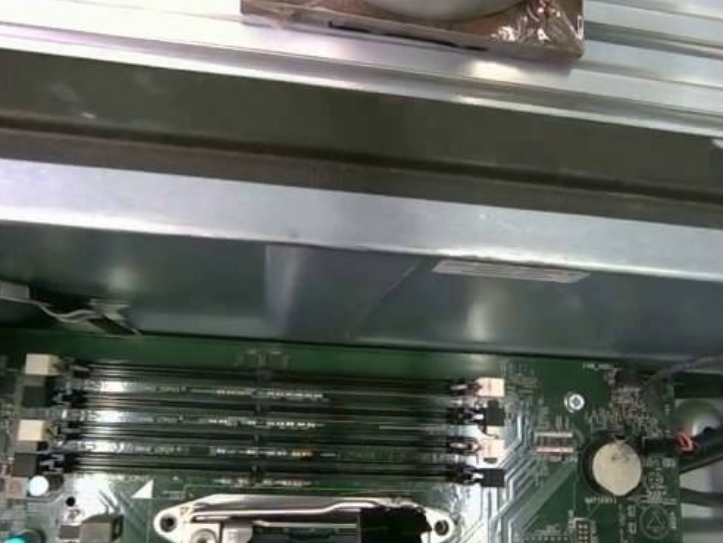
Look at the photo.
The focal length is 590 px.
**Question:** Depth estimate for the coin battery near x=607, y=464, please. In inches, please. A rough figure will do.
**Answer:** 8 inches.

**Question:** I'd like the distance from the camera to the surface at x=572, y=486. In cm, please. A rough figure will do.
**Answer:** 21 centimeters.

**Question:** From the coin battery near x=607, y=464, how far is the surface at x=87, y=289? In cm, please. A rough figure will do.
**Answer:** 19 centimeters.

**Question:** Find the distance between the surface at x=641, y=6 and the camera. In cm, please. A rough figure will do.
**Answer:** 30 centimeters.

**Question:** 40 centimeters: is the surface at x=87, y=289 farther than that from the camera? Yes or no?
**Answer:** No.

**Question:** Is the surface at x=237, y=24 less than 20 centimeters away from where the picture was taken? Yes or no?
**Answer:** No.

